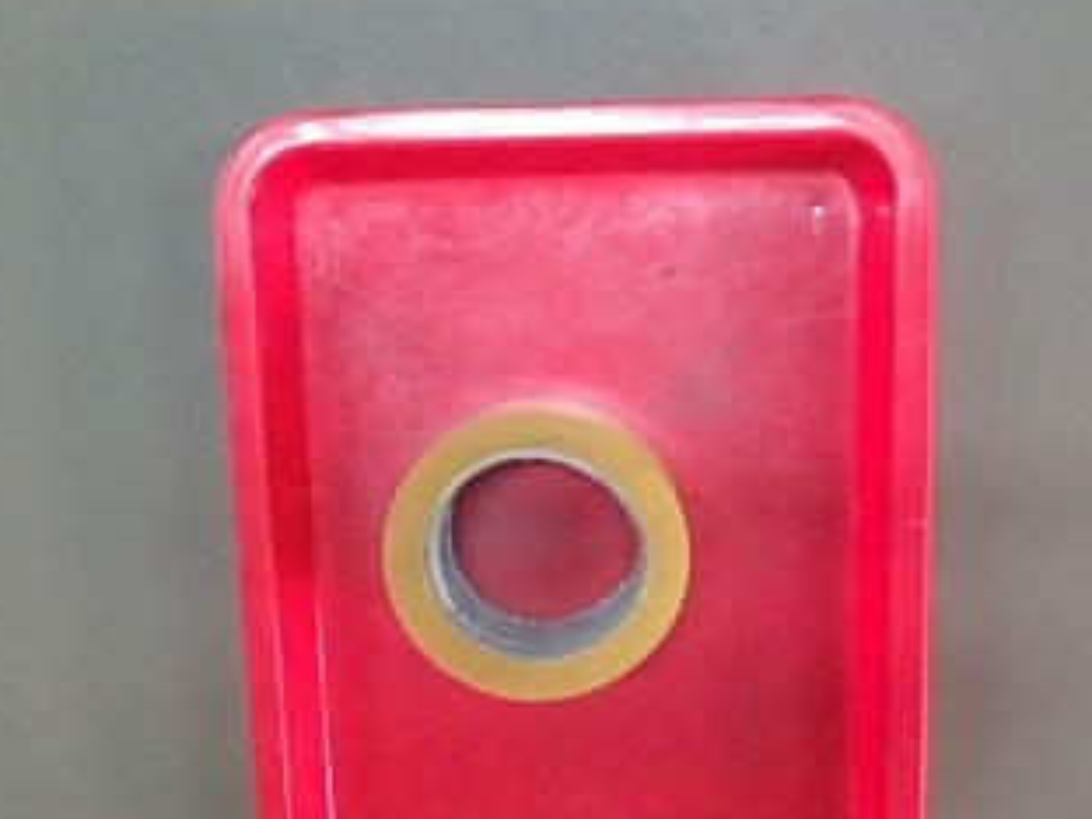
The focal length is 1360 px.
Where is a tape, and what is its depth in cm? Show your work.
Location: (516, 659)
Opposite edges: (386, 553), (687, 553)
Size in pixels = 687 - 386 = 301 px
Actual size ≈ 11.2 cm
Depth = focal length * actual size / size in pixels = 1360 * 11.2 / 301 = 50.6 cm
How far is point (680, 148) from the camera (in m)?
0.507
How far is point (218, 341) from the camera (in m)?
0.540
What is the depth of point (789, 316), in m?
0.530
